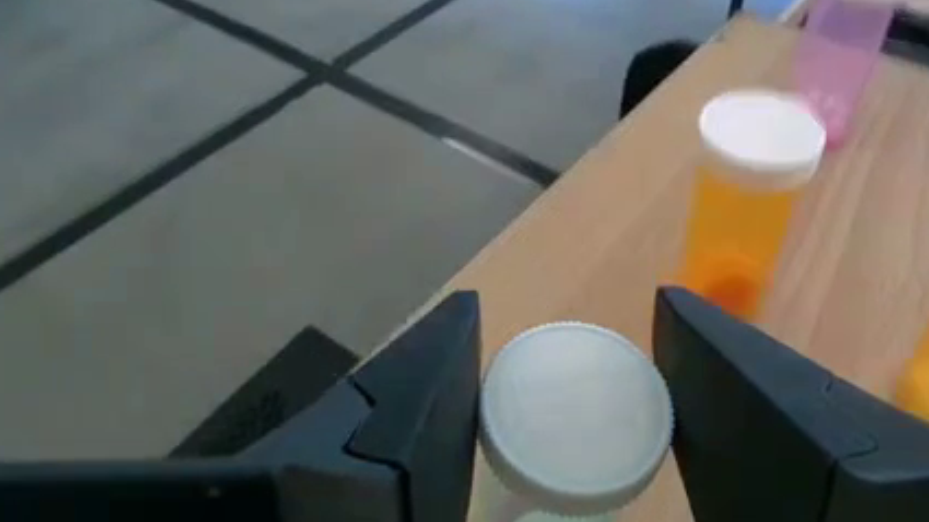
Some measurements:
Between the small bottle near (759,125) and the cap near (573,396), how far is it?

8.3 cm

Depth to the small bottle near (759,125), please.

15.1 cm

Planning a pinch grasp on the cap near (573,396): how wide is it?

2.5 cm

